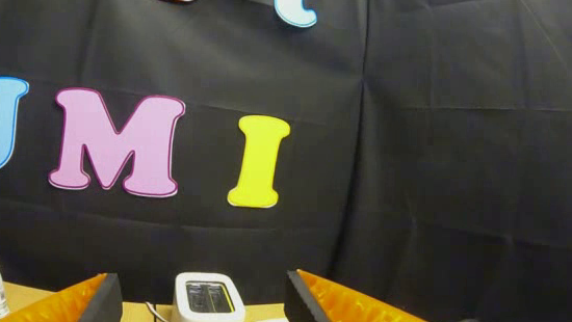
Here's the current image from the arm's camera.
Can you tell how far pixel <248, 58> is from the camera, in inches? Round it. Roughly 40 in from the viewpoint.
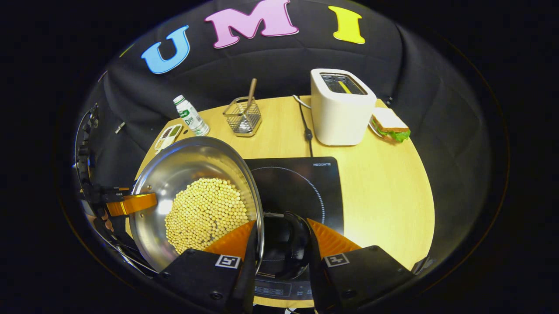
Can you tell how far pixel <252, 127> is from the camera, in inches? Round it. Roughly 16 in from the viewpoint.
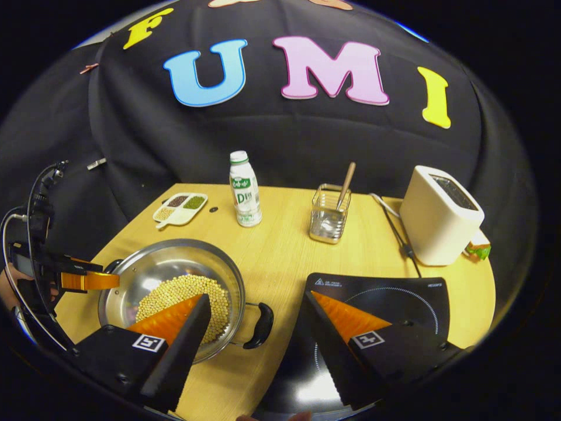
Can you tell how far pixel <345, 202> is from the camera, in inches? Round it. Roughly 17 in from the viewpoint.
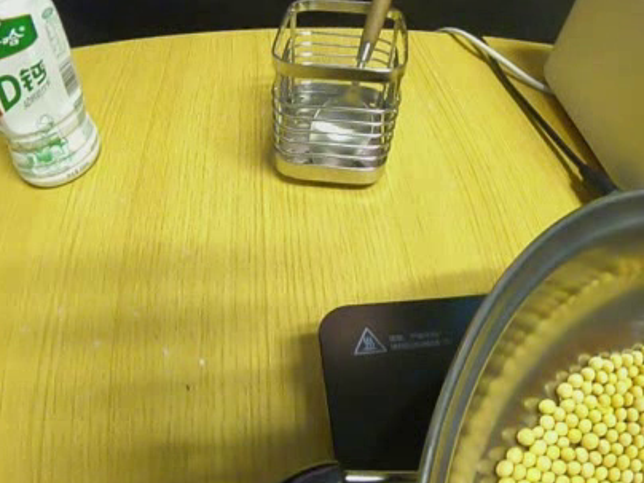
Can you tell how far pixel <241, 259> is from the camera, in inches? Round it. Roughly 12 in from the viewpoint.
